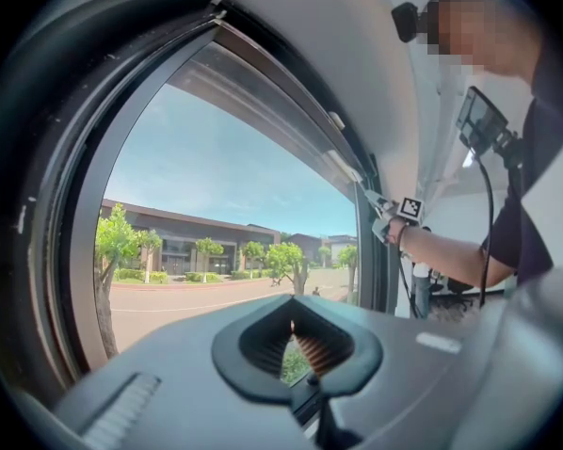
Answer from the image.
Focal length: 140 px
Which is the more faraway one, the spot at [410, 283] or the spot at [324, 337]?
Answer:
Looks like the spot at [410, 283].
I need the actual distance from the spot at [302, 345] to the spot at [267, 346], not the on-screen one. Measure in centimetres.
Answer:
Roughly 3.4 cm.
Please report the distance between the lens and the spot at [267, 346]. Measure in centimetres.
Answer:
It's about 7.0 cm away.
